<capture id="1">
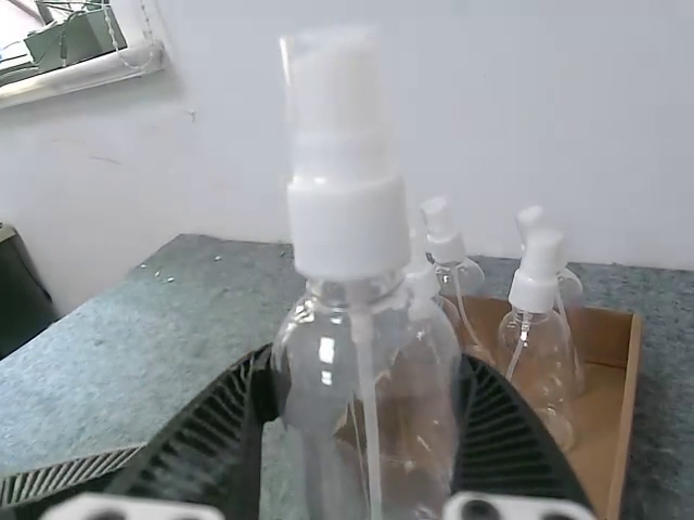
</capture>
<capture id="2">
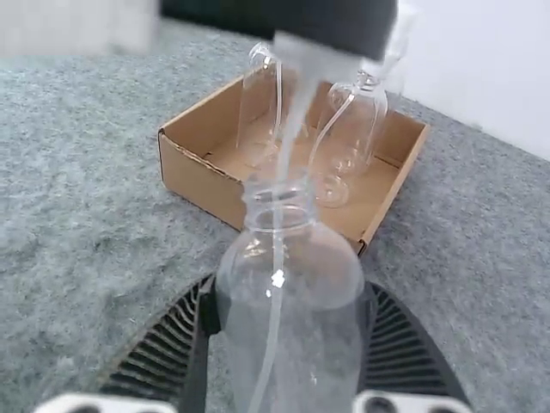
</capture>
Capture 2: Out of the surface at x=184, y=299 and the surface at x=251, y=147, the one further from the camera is the surface at x=251, y=147.
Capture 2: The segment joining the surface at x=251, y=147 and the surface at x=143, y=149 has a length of 9.3cm.
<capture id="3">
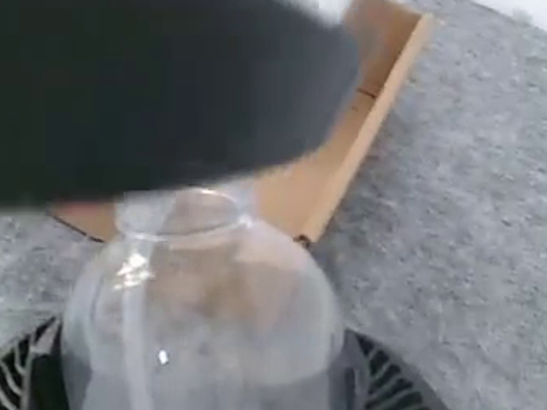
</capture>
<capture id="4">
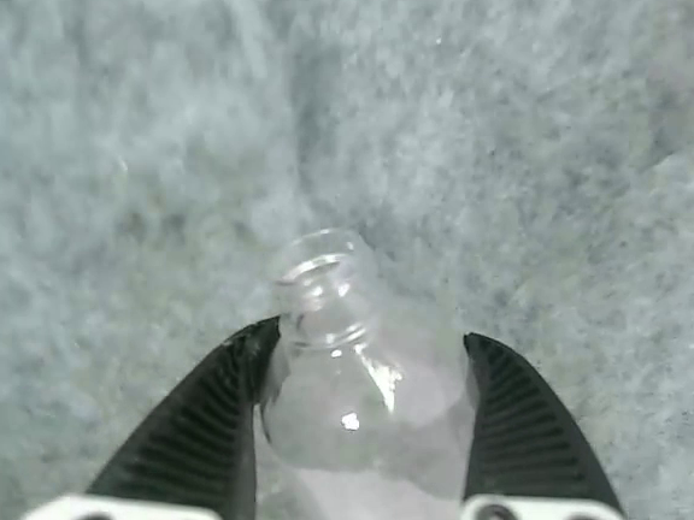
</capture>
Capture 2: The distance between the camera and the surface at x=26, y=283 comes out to 23.3cm.
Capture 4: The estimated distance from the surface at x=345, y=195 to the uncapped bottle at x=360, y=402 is 4.7cm.
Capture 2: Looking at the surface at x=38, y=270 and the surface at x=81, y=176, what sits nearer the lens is the surface at x=38, y=270.
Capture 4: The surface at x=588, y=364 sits 14.2cm from the camera.
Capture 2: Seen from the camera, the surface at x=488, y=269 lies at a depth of 30.2cm.
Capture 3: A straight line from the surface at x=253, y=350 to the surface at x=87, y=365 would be 2.7cm long.
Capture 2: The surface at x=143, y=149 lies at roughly 32.8cm from the camera.
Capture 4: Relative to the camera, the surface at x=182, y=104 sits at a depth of 11.0cm.
